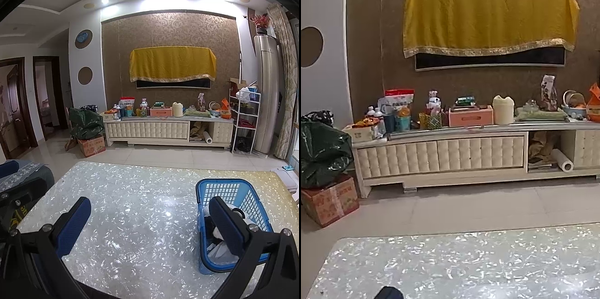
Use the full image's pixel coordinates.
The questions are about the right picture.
**Question:** So how far away from us is the surface at <513, 15> in this picture? Report lengths in feet. Format: JSON
**Answer:** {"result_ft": 5.6}

**Question:** What's the camera depth reading for the surface at <561, 162>? Report lengths in feet. Format: JSON
**Answer:** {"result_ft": 5.7}

**Question:** distance from the TV cabinet at pixel <482, 152> to the surface at <542, 121>? Report lengths in feet. Format: JSON
**Answer:** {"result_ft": 1.4}

**Question:** Is the surface at <367, 84> further back in the scene than the surface at <542, 121>? Format: JSON
**Answer:** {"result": true}

**Question:** How far does the TV cabinet at pixel <482, 152> lie from the point of view of this shot? Report lengths in feet. Format: JSON
**Answer:** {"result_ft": 5.6}

**Question:** Depth reading at the surface at <430, 194>? Report lengths in feet. Format: JSON
**Answer:** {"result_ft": 5.8}

**Question:** Say how far the surface at <304, 223> is from the surface at <513, 15>. Report lengths in feet. Format: JSON
**Answer:** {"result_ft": 6.1}

